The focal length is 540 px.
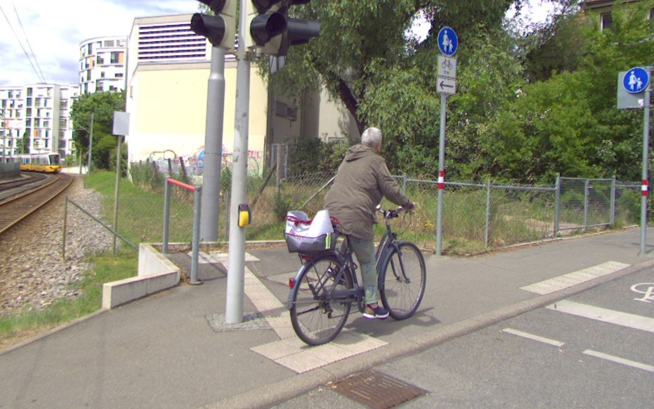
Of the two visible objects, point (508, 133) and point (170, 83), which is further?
point (170, 83)

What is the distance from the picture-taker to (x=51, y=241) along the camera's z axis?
1078 centimetres

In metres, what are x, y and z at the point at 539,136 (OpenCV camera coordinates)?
(6.14, -1.96, 16.67)

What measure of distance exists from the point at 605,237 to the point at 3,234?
12.6 m

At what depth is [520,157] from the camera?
1745 centimetres

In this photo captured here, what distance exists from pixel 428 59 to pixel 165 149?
1736 cm

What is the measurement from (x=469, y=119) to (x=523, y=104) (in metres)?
1.77

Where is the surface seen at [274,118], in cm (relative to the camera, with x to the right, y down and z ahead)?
(-299, -463, 3009)

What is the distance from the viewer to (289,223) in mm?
4318

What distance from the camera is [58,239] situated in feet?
36.0

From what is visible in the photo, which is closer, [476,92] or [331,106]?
[476,92]

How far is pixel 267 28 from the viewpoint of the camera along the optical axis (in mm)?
4517

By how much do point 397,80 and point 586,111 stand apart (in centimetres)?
658

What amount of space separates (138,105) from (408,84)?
18.8 meters

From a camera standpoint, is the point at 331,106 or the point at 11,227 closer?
the point at 11,227

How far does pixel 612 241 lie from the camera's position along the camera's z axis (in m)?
10.5

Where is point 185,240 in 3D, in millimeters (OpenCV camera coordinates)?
(-2139, 519, 8080)

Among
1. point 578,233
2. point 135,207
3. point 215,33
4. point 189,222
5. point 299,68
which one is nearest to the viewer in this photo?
point 215,33

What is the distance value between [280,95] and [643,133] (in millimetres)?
19987

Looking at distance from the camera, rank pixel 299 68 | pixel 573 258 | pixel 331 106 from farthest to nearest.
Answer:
1. pixel 331 106
2. pixel 299 68
3. pixel 573 258

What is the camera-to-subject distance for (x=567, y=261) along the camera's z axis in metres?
8.44

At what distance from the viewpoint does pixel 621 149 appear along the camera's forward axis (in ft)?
50.1

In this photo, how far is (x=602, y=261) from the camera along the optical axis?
8.55 metres
